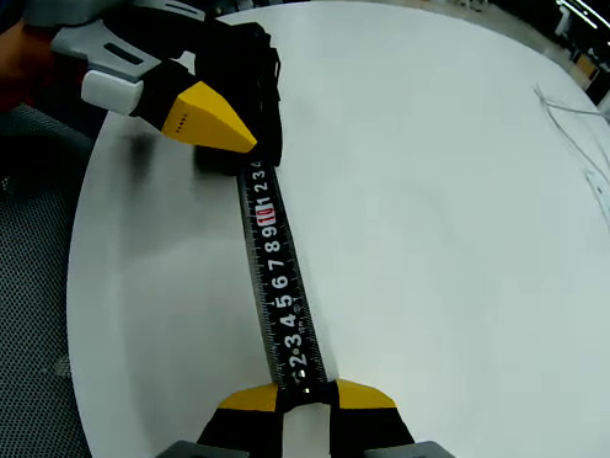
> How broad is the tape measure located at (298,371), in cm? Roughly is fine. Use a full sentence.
The tape measure located at (298,371) is approximately 2 centimeters in width.
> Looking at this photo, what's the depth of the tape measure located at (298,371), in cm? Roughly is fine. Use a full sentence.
From the lens, the tape measure located at (298,371) is about 11 centimeters away.
